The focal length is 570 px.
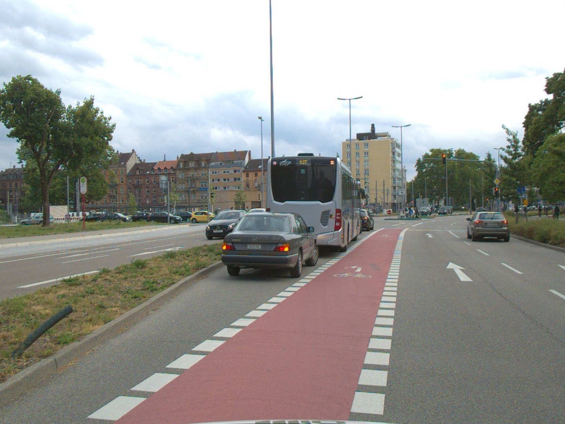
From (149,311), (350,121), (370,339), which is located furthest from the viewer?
(350,121)

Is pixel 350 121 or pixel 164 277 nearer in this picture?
pixel 164 277

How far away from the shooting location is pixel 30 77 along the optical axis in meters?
41.6

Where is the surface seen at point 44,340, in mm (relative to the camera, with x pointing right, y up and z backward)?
(-2477, -1271, -5894)

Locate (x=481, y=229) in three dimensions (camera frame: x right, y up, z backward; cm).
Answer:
(976, -82, -2820)

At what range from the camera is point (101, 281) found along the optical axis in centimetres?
1125

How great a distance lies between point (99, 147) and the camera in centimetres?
4394

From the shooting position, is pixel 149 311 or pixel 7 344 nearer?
pixel 7 344

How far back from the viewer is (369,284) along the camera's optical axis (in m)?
11.8

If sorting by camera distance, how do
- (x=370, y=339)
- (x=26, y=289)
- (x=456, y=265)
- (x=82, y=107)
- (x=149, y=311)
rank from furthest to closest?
(x=82, y=107), (x=456, y=265), (x=26, y=289), (x=149, y=311), (x=370, y=339)

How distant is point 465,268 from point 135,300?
32.3 ft

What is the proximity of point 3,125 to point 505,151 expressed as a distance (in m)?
34.9

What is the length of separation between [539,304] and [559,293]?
1554 mm

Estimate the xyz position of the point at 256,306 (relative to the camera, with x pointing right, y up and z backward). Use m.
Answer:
(-0.41, -1.43, -9.10)

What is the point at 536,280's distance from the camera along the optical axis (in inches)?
503

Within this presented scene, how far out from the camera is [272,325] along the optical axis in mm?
7659

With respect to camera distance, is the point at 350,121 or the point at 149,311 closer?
the point at 149,311

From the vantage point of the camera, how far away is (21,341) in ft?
19.3

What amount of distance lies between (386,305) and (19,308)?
18.3 ft

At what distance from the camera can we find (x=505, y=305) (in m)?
9.45

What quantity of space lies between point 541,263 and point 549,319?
9429 mm

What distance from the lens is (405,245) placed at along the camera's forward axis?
2495 centimetres

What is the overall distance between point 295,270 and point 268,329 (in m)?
5.53
